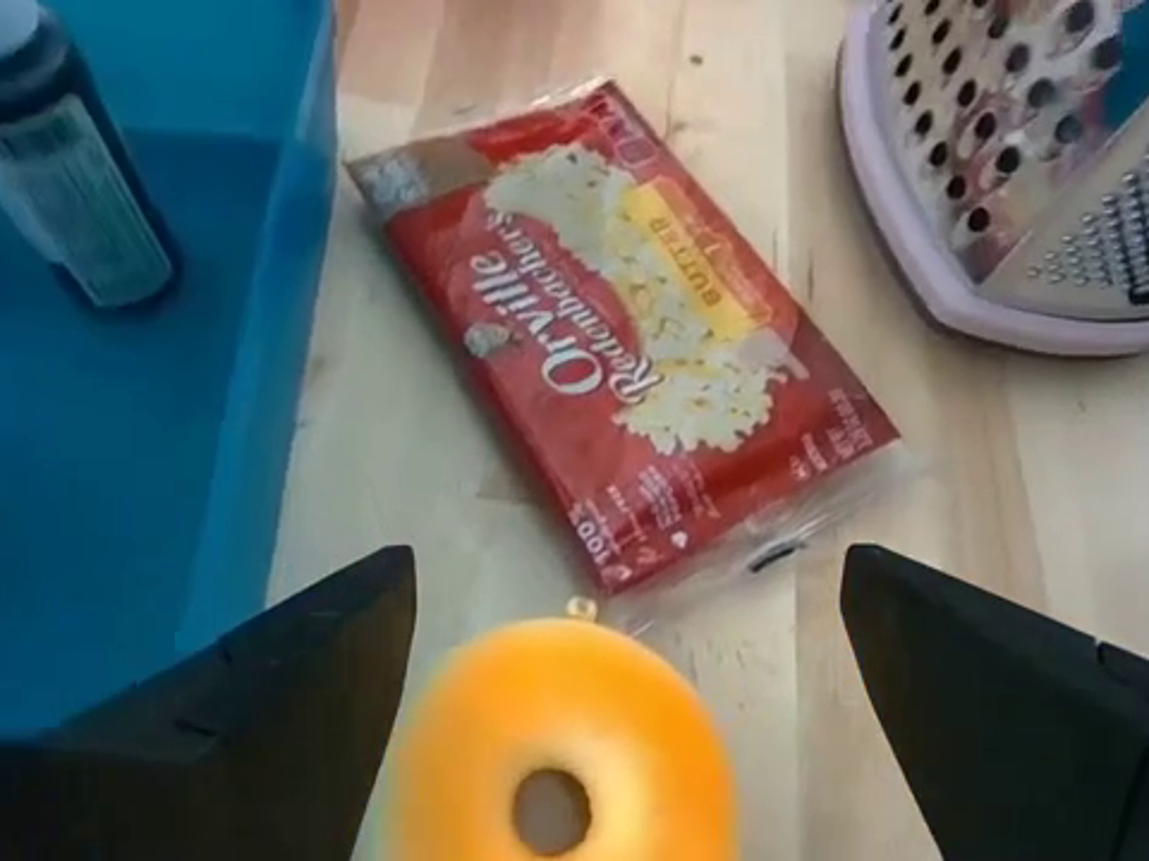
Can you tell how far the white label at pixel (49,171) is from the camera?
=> The white label at pixel (49,171) sits about 17.6 centimetres away.
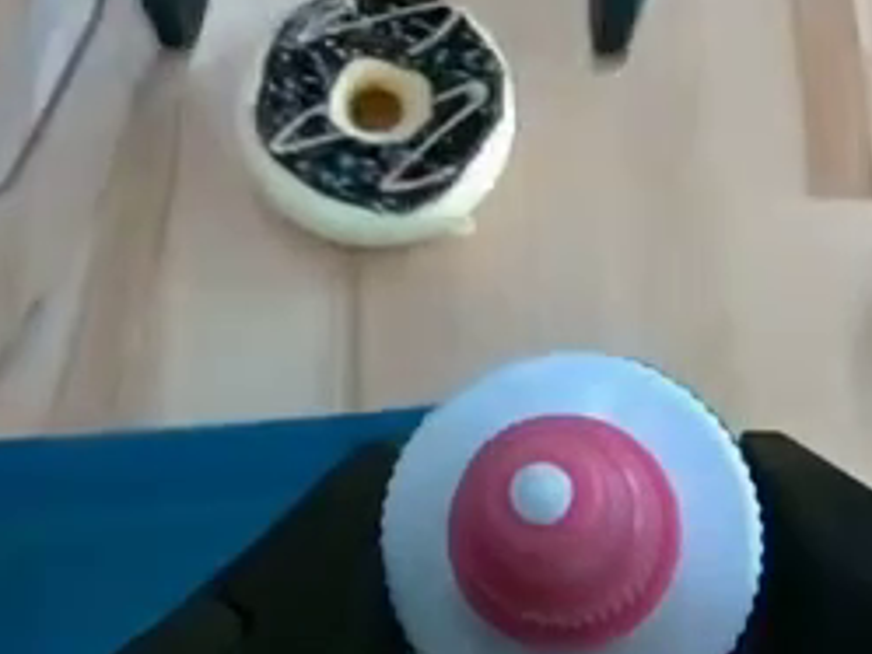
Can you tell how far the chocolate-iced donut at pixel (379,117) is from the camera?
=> The chocolate-iced donut at pixel (379,117) sits about 33.3 centimetres away.
